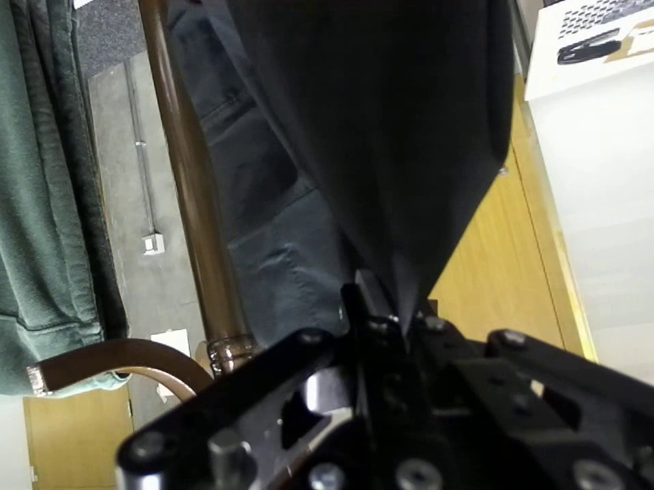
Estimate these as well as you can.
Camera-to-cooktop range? I can't tell, because I don't see any cooktop.
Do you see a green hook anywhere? Nope.
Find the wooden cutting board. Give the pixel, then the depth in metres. I'd need a view that shows the wooden cutting board, and this one doesn't.
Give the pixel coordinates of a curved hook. x=131, y=357
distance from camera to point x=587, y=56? Roughly 1.76 m.
